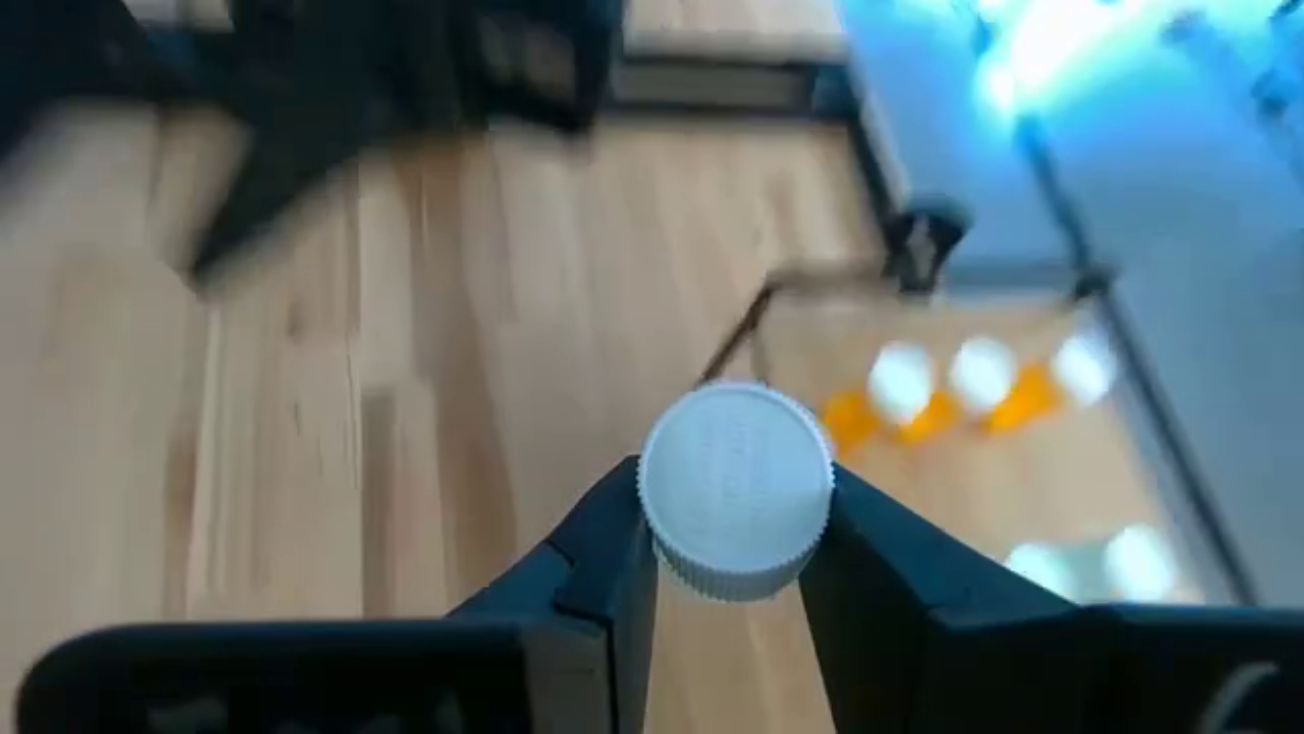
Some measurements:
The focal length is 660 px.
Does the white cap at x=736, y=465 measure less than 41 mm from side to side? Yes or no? yes
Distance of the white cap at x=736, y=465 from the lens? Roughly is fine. 85 mm
